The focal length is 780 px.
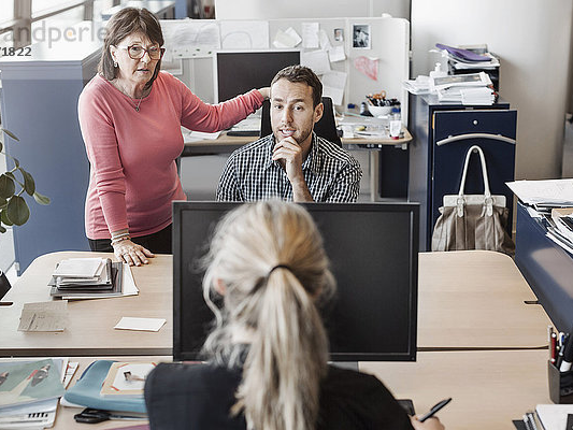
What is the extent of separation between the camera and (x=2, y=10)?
16.6 feet

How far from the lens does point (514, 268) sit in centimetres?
244

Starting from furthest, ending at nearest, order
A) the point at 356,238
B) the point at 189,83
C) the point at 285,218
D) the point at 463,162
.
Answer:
1. the point at 189,83
2. the point at 463,162
3. the point at 356,238
4. the point at 285,218

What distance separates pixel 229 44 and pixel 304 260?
3.69 meters

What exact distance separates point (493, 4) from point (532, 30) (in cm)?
27

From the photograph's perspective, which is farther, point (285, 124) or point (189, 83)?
point (189, 83)

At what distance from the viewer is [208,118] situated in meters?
3.02

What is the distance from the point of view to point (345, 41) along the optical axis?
15.3 feet

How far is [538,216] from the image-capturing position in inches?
103

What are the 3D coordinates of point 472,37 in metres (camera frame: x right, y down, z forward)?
(1.08, -1.03, 4.56)

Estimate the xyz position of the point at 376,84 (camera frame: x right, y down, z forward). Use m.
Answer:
(0.54, -0.79, 4.72)

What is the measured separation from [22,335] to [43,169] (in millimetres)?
1842

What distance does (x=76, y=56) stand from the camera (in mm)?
3719

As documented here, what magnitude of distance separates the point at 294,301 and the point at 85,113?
1.66m

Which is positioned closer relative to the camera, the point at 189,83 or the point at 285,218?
the point at 285,218

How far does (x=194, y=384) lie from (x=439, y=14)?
3.85 meters

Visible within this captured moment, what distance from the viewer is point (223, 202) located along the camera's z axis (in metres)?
1.66

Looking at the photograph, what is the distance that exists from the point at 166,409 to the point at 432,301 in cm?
114

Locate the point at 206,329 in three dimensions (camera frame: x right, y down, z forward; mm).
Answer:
(-168, 242, 1653)

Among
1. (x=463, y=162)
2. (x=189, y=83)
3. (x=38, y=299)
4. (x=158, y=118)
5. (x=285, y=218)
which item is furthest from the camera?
(x=189, y=83)

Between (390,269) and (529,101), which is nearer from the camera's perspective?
(390,269)

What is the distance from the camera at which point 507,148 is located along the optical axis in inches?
158

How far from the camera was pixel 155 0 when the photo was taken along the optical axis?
768cm
